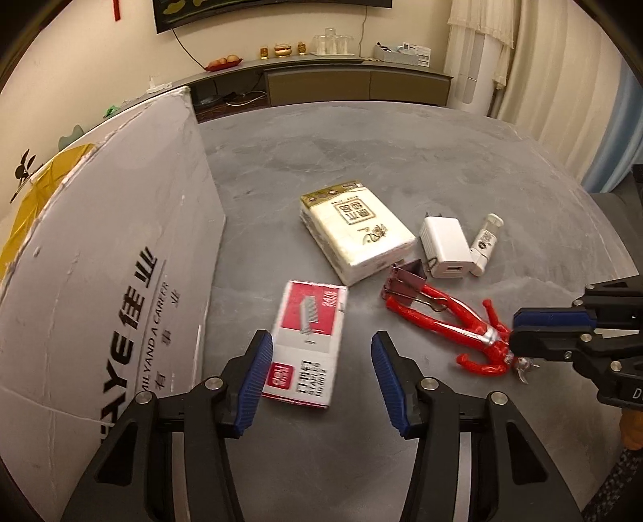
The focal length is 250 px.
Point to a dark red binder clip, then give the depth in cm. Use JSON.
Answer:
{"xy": [404, 279], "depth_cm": 13.8}

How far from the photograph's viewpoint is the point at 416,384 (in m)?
0.07

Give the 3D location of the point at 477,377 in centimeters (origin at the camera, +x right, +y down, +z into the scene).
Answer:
(10.0, 6.7, 12.4)

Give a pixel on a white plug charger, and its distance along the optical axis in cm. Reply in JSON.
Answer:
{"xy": [444, 247], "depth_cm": 15.6}

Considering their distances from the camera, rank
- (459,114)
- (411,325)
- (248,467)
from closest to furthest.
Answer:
(248,467)
(411,325)
(459,114)

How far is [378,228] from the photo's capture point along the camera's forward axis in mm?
159

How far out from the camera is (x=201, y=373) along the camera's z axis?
0.13m

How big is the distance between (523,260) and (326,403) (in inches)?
8.42

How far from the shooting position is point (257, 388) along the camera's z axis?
0.289 ft

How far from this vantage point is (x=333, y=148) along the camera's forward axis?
0.27 m

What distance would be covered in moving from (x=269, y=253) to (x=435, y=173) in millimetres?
206

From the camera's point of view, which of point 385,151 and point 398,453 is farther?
point 385,151

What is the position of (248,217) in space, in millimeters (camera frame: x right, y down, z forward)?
(-63, -47, 205)

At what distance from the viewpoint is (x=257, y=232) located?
194 millimetres

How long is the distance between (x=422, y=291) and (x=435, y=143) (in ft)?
0.85

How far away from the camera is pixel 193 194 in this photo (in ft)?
0.42

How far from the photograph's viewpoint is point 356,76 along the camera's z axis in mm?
1051

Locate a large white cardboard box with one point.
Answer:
(105, 273)

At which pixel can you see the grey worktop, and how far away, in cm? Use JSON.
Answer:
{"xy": [362, 168], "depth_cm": 24.5}

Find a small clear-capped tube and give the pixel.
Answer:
[486, 243]

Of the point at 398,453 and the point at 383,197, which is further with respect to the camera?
the point at 383,197

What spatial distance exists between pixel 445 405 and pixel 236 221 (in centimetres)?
20.0
